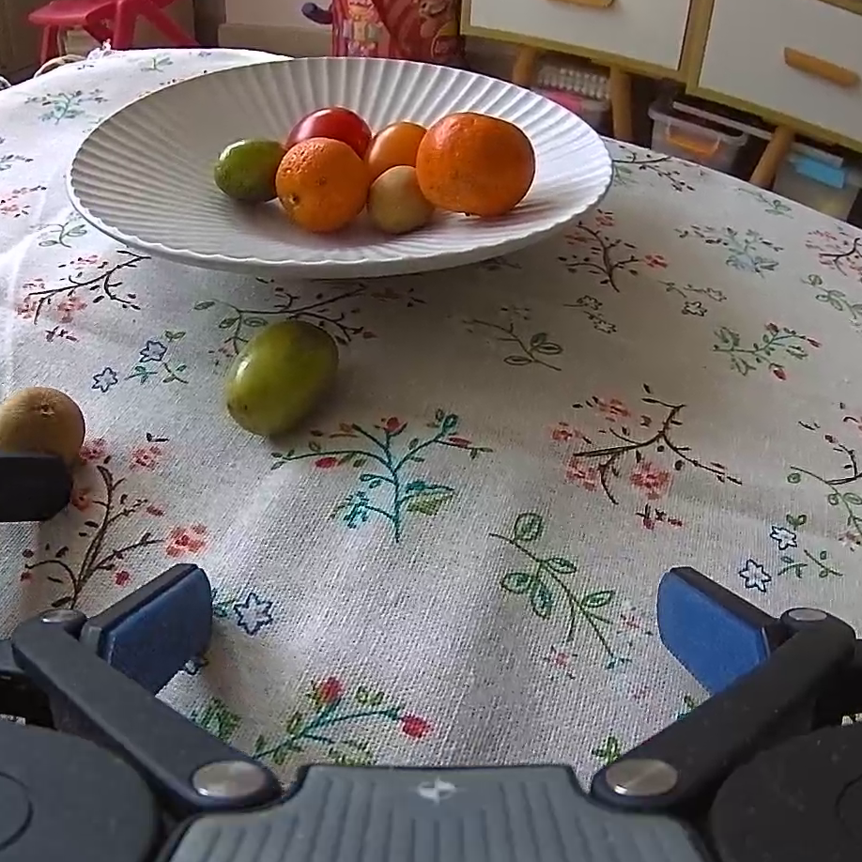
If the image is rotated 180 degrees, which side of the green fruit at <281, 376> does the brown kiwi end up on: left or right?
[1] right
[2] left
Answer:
[1] right
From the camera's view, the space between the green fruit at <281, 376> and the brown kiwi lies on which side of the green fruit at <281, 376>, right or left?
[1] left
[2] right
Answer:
[1] left
